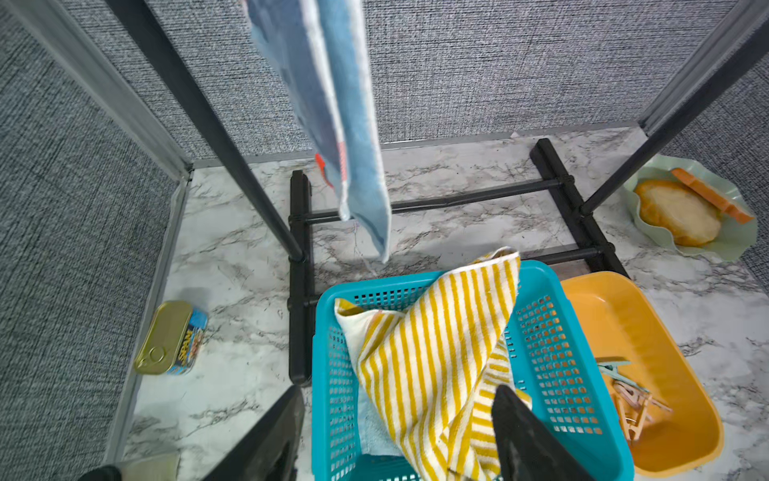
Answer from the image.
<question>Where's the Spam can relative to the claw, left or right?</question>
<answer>left</answer>
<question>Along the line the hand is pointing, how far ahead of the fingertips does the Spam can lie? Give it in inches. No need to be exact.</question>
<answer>approximately 9 inches</answer>
